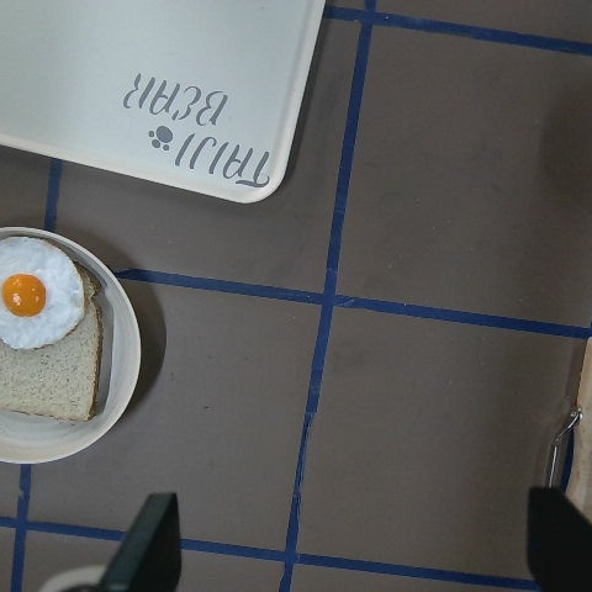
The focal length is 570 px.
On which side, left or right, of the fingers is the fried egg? left
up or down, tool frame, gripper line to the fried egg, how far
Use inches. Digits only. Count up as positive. 1.1
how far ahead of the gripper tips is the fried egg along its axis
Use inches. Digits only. 12.2
